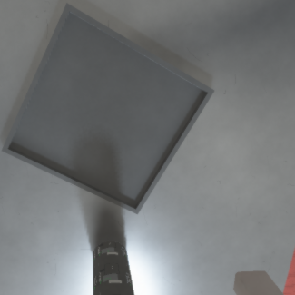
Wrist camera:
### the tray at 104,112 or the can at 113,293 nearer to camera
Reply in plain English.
The can.

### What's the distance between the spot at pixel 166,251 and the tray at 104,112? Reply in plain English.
Looks like 23.3 centimetres.

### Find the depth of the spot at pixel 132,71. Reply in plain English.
Estimated at 38.3 centimetres.

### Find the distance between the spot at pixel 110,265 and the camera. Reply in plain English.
It's 38.4 centimetres away.

